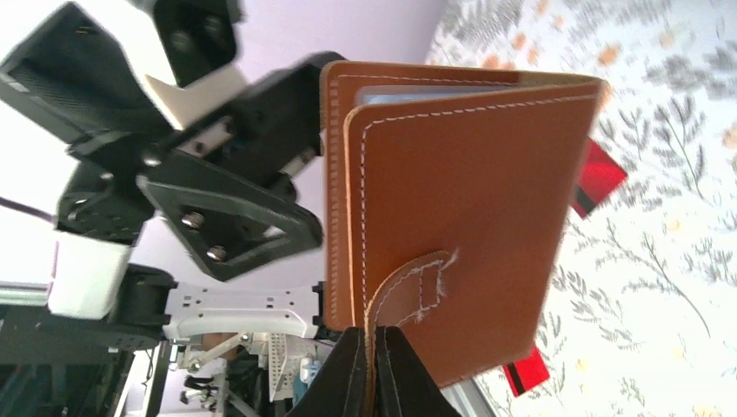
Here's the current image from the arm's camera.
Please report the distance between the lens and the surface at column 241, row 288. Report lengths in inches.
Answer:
The depth is 34.2 in.
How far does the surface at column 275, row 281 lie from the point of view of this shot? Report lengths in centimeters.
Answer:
The depth is 88.3 cm.
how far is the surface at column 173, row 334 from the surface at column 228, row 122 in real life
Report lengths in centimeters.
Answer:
Around 37.9 cm.
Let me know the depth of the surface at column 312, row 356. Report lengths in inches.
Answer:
The depth is 36.8 in.
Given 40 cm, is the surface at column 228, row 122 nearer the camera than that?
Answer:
yes
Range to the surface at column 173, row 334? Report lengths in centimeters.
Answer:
I'd estimate 46.9 cm.
